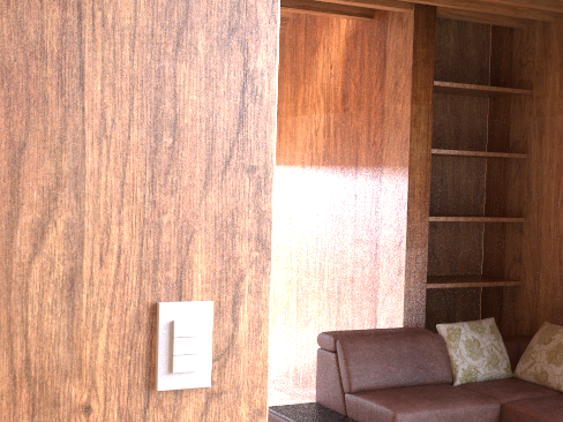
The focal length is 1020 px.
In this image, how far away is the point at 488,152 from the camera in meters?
5.82

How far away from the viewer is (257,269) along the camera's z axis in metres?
1.53

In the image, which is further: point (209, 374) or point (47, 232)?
point (209, 374)

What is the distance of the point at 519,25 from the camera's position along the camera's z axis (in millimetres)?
5935

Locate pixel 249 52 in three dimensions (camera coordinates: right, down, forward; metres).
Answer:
(-0.05, -0.23, 1.51)

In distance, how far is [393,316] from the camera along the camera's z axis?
18.7 ft

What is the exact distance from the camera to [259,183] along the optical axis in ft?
5.01

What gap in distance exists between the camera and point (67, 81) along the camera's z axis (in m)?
1.40

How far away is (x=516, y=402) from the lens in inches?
190

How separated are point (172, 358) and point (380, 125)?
452 cm

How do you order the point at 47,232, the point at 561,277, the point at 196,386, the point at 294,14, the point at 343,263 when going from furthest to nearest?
1. the point at 294,14
2. the point at 343,263
3. the point at 561,277
4. the point at 196,386
5. the point at 47,232

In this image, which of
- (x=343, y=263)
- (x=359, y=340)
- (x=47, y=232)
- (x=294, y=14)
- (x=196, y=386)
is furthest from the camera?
(x=294, y=14)

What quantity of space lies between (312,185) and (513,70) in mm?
1487

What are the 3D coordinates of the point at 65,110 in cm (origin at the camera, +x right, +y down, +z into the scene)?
(-29, -13, 140)

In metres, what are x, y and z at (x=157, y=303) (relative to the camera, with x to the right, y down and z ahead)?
(-0.17, 0.13, 1.47)

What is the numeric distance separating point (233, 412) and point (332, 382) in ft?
12.1

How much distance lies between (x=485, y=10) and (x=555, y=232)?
4.31 feet

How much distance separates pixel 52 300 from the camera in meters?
1.41

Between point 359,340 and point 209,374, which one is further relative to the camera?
point 359,340

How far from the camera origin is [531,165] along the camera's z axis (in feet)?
19.4

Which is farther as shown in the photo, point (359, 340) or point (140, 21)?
point (359, 340)

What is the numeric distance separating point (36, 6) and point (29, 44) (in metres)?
0.05

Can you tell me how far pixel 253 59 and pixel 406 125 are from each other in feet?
13.7
